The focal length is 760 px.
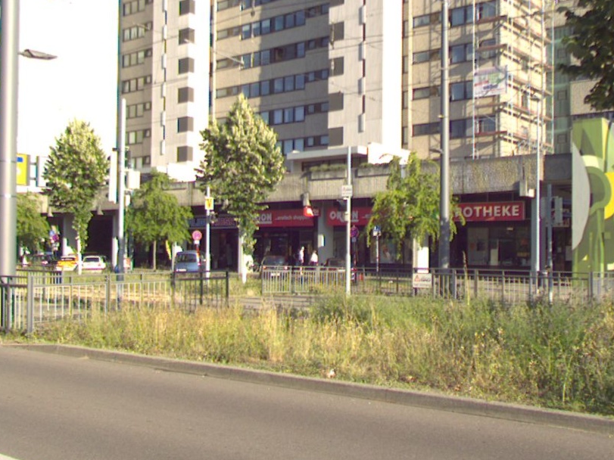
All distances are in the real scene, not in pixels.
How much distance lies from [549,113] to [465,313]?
52663 millimetres

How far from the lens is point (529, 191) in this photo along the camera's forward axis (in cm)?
3933

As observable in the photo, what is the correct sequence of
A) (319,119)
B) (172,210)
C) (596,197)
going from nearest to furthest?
(596,197), (172,210), (319,119)

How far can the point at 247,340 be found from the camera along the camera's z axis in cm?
907

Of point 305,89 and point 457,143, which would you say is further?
point 305,89

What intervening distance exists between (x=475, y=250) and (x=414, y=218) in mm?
14416

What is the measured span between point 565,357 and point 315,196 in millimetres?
40716

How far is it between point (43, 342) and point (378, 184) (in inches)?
1380

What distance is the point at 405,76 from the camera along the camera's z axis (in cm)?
5956

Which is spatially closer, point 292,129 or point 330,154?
point 330,154

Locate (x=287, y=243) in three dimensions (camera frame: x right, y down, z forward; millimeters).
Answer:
(-1603, 1123, 61542)

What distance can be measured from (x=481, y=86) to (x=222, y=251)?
24252 millimetres

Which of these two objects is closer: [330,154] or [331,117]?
[330,154]

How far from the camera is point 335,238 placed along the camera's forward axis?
55.7 meters

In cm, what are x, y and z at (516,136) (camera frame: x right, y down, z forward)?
(1507, -655, 5446)

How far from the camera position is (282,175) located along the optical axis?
2783 centimetres

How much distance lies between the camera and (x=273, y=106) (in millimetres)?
67681

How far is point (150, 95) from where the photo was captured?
257 feet

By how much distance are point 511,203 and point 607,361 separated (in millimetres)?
35418

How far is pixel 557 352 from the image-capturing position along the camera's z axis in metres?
7.65

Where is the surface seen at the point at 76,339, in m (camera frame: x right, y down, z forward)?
(-3.51, 1.62, 11.48)

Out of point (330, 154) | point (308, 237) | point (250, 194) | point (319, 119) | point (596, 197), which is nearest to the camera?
point (250, 194)

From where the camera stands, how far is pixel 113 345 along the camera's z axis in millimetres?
10277
